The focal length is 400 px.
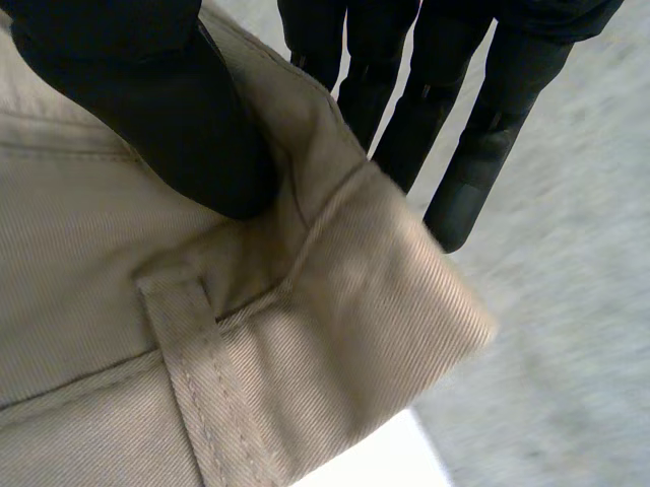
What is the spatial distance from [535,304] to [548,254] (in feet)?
0.20

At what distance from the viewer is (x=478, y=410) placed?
0.48 m

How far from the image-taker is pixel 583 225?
0.45m

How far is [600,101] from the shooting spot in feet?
1.46

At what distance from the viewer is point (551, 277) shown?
17.92 inches

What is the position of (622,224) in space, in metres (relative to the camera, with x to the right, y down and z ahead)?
(0.327, -0.017, 0.431)

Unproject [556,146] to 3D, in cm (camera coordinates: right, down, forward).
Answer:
(27.3, -10.9, 46.2)

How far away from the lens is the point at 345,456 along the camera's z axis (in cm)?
32.2

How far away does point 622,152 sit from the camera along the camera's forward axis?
1.427ft

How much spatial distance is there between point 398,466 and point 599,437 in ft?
0.74

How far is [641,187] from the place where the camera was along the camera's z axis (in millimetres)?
426

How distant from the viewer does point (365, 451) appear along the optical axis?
0.35 m

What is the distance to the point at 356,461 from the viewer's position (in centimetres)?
33.2

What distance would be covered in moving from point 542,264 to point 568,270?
26 millimetres

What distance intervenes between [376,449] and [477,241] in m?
0.27

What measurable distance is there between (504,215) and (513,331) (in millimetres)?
138

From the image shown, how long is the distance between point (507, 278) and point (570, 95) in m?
0.22

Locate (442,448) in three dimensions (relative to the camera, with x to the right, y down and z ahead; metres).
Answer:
(0.149, 0.259, 0.491)
